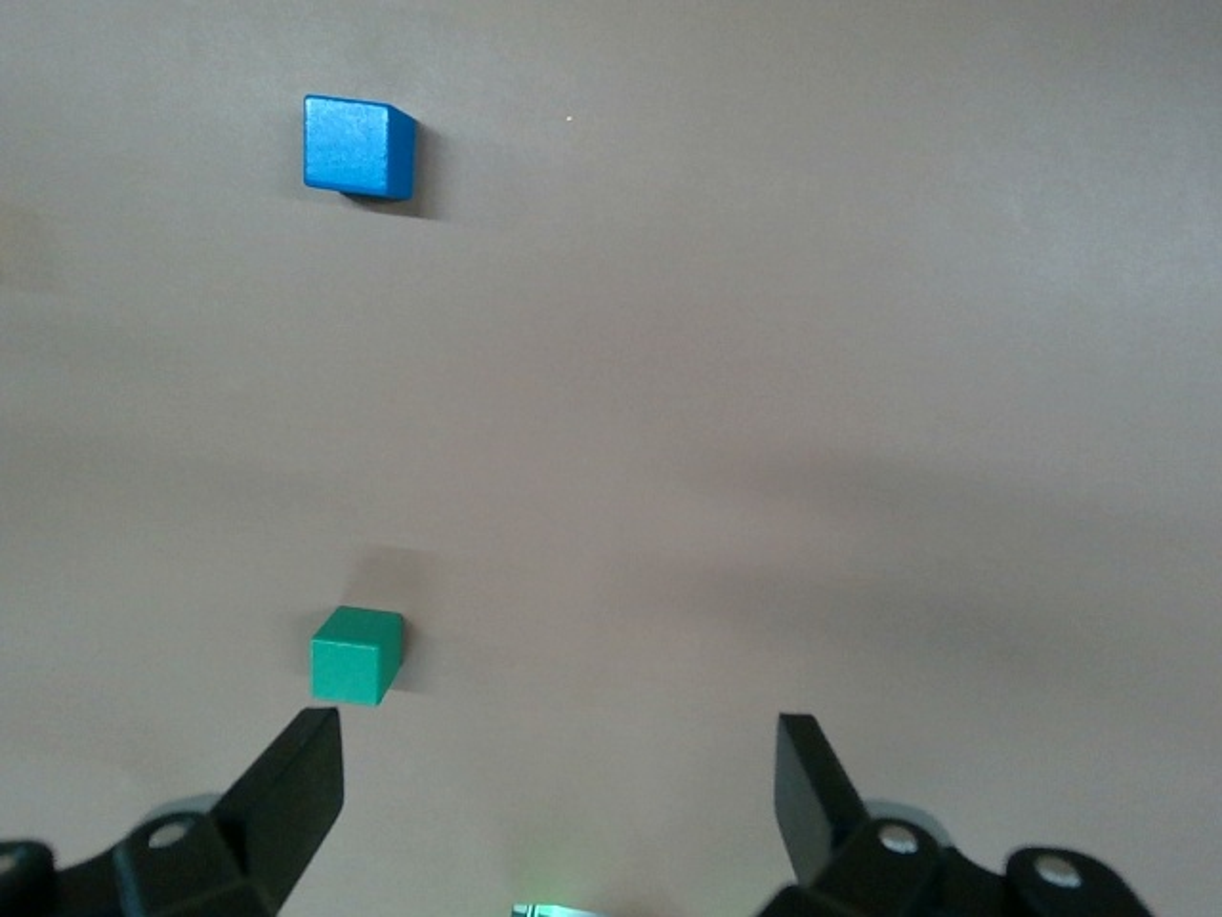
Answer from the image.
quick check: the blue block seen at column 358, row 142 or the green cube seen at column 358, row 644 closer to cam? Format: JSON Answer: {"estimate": "blue block"}
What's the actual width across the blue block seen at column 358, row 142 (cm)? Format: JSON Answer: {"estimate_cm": 6.1}
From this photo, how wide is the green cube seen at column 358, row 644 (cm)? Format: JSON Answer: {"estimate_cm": 6.0}
